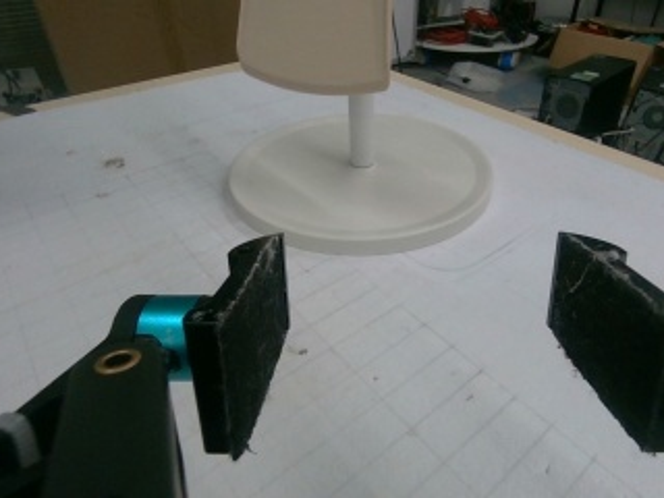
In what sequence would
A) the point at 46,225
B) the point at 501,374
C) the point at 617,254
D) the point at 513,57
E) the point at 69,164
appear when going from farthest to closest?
the point at 513,57 > the point at 69,164 > the point at 46,225 > the point at 501,374 > the point at 617,254

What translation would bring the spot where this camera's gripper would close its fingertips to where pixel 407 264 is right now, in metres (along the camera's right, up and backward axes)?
(0.028, -0.003, -0.168)

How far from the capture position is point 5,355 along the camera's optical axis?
0.241 m

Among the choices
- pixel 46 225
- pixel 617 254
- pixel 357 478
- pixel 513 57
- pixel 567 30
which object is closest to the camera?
pixel 617 254

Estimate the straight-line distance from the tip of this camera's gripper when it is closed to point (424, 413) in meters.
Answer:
0.112

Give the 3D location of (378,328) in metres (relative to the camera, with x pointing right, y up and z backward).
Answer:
(0.025, -0.042, -0.238)

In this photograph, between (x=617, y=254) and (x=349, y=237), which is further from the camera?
(x=349, y=237)

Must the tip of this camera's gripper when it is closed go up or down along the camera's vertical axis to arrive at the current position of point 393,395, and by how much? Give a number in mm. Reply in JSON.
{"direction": "down", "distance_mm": 61}

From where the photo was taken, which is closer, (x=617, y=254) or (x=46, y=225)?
(x=617, y=254)

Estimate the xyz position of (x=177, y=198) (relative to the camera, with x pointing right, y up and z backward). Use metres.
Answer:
(-0.116, 0.039, -0.355)

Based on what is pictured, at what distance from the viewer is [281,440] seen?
193mm

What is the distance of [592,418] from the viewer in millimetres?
189

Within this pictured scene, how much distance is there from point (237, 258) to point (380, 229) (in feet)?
0.683

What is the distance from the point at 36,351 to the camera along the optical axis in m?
0.241

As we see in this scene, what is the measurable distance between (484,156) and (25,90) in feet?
8.589

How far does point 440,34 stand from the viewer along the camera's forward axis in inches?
108.67

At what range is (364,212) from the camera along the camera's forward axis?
1.010 ft

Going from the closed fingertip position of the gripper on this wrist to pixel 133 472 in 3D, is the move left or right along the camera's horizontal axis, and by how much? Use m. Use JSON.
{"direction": "left", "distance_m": 0.039}

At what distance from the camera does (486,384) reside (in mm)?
207

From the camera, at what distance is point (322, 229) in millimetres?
294

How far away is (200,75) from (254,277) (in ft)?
1.932

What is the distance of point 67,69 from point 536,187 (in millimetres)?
1670

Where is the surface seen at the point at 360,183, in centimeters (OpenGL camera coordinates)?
(2.2, 4.9, -33.9)

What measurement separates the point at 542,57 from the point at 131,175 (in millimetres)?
3168

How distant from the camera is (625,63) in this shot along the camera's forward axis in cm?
157.8

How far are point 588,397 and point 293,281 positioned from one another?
167 mm

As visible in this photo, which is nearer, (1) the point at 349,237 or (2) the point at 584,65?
(1) the point at 349,237
